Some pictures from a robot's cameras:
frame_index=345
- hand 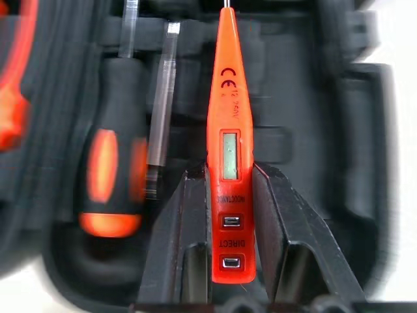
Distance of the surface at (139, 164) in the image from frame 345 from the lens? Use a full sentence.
The estimated depth of the surface at (139, 164) in the image from frame 345 from the camera is 0.110 m.
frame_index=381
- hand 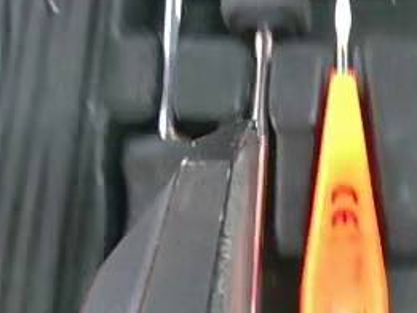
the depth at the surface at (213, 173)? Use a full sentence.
The photo places the surface at (213, 173) at a depth of 0.132 m.
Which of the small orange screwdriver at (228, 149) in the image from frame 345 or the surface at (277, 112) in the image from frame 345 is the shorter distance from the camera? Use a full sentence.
Depth-wise, of the small orange screwdriver at (228, 149) in the image from frame 345 and the surface at (277, 112) in the image from frame 345, the nearer is the small orange screwdriver at (228, 149) in the image from frame 345.
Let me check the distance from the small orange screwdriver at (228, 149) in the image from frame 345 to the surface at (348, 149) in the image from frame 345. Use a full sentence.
Going straight from the small orange screwdriver at (228, 149) in the image from frame 345 to the surface at (348, 149) in the image from frame 345 covers 0.057 m.
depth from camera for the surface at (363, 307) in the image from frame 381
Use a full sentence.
The photo places the surface at (363, 307) in the image from frame 381 at a depth of 0.122 m.
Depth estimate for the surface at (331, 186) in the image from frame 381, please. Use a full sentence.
The surface at (331, 186) in the image from frame 381 has a depth from the camera of 0.133 m.
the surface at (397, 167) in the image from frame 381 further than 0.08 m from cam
Yes
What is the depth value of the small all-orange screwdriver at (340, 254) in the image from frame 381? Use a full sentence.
As far as I can tell, the small all-orange screwdriver at (340, 254) in the image from frame 381 is 0.127 m from the camera.
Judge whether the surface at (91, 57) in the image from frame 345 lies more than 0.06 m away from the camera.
Yes
